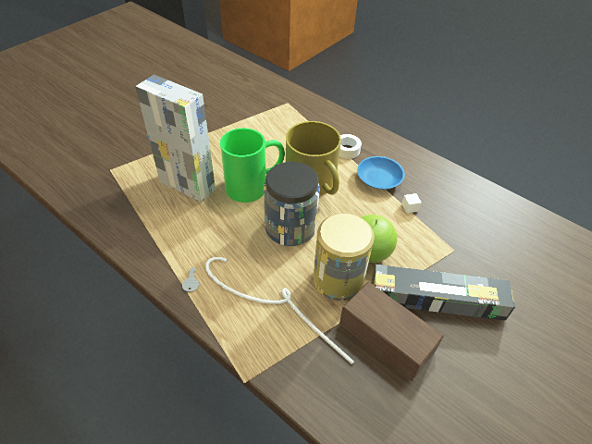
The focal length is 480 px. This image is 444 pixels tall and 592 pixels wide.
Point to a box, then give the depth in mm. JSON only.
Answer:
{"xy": [446, 291], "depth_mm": 650}

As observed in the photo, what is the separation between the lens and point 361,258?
607mm

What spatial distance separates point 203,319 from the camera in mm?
653

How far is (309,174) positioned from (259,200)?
0.475 feet

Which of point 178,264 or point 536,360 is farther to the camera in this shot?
point 178,264

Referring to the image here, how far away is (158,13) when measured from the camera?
222.3 cm

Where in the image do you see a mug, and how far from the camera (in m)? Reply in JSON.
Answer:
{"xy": [315, 144], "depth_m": 0.838}

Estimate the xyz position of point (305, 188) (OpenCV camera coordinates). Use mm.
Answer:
(14, -47, 669)

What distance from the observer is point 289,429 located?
127.5 cm

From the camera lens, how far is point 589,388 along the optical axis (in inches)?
23.79

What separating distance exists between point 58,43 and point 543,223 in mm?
1113

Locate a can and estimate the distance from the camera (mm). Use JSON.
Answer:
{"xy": [341, 255], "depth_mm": 597}

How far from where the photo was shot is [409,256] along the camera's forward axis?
0.734 meters

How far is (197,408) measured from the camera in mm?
1305

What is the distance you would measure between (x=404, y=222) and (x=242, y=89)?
47.5cm

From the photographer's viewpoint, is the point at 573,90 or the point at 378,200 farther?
the point at 573,90

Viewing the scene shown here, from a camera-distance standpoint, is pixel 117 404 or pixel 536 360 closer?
pixel 536 360

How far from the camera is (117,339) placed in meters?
1.432

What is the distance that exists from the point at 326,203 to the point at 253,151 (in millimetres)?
150

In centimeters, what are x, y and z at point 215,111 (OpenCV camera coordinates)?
(-16.2, -22.4, 96.7)
